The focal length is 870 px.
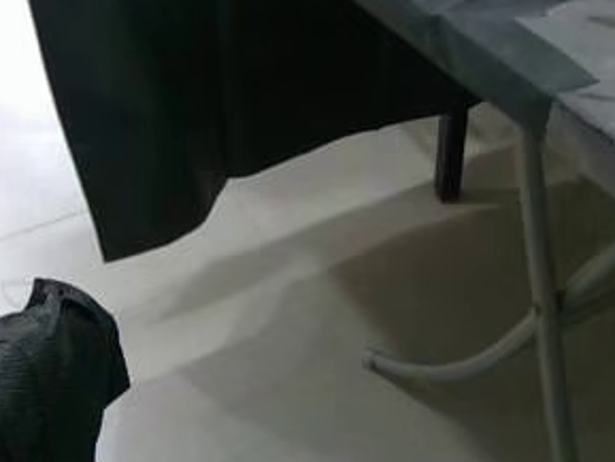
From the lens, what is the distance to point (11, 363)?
83 mm

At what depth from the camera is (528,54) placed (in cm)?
28.7

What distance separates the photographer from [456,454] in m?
0.988

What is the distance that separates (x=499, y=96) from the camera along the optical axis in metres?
0.294

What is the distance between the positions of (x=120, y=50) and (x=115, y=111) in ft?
0.247

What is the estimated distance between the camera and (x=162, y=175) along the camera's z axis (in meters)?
1.022

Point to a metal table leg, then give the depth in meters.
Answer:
[552,326], 0.687 meters

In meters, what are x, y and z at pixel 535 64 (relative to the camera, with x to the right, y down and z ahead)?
(0.075, -0.055, 0.282)

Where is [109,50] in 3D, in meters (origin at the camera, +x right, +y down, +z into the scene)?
(-0.201, -0.185, 0.895)

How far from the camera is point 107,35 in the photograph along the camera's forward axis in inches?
34.79

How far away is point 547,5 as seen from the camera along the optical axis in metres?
0.312

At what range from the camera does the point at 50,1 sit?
0.849 m
